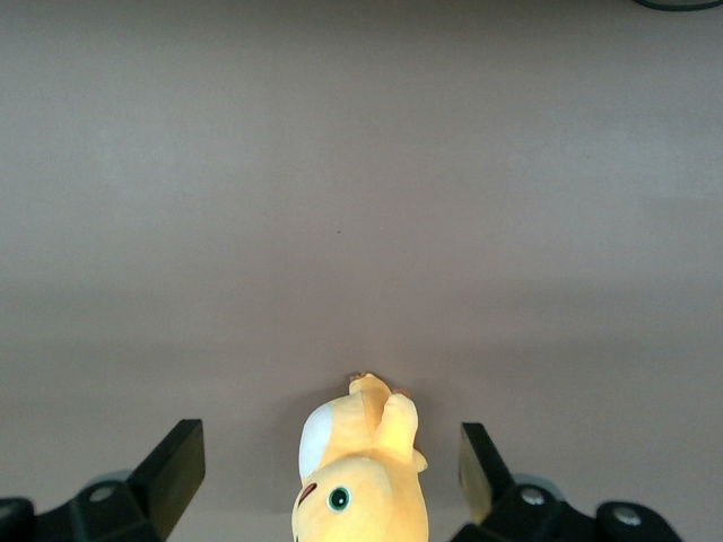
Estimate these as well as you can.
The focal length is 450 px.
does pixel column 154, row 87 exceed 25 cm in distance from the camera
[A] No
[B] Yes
B
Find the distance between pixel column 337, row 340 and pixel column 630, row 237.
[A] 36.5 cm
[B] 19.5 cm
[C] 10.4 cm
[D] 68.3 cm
A
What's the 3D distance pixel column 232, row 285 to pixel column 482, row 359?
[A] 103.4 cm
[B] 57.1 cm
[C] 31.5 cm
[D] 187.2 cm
C
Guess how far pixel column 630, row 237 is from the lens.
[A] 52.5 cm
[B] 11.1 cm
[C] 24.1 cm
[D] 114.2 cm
A
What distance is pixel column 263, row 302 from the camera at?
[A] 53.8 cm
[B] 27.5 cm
A
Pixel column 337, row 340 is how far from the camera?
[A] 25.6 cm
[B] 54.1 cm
B
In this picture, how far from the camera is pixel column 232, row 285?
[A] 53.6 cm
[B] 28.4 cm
A
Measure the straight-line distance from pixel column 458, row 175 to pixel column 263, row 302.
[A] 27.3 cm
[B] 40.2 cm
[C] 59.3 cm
A
